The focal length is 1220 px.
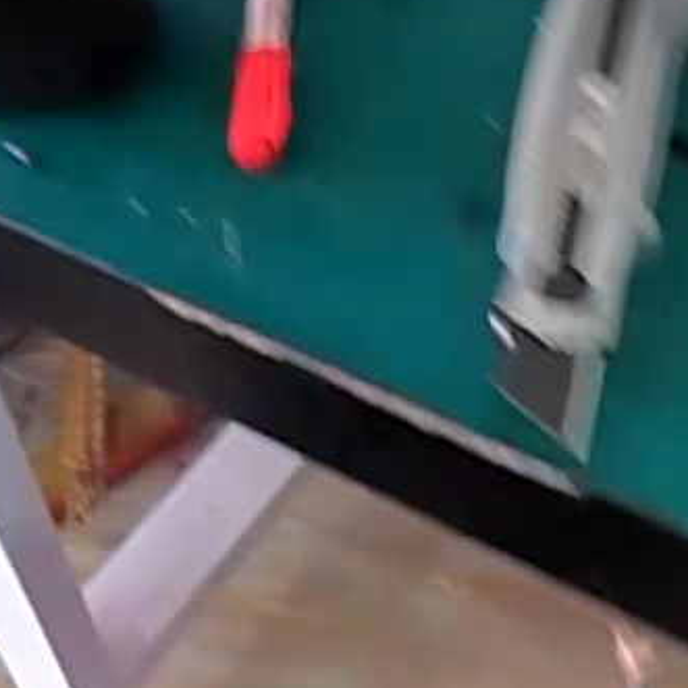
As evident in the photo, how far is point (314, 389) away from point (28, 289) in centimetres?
8.9

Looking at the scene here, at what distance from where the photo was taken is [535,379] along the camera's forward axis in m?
0.243

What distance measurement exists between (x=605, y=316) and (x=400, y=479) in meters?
0.060

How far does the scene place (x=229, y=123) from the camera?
0.304m

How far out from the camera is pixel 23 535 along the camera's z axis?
67.6 cm

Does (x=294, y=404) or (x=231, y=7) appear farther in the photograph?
(x=231, y=7)

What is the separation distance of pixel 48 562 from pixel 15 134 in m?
0.444

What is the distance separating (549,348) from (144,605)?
2.512 ft

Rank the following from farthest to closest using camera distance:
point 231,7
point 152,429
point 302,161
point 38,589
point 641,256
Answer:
point 152,429
point 38,589
point 231,7
point 302,161
point 641,256

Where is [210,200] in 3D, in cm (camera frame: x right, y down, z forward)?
(-3.2, -3.5, 29.5)

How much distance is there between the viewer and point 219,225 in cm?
29.1

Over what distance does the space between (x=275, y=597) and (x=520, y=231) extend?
0.943 m

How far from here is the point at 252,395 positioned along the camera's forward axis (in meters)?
0.286

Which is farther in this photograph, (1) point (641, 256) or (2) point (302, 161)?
(2) point (302, 161)

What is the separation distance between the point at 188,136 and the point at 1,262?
0.188ft

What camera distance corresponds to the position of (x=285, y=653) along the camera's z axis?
1.148 metres

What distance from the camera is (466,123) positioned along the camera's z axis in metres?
0.315

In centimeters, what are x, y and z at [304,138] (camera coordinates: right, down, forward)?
(-1.0, -5.2, 30.8)

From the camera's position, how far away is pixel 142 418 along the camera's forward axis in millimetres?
1240

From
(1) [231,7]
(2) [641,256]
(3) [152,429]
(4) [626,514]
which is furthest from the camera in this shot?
(3) [152,429]

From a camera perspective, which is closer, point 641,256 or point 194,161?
point 641,256

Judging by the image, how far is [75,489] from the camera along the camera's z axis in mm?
1091

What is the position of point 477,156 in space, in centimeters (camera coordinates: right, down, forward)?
(3.3, -4.6, 30.2)
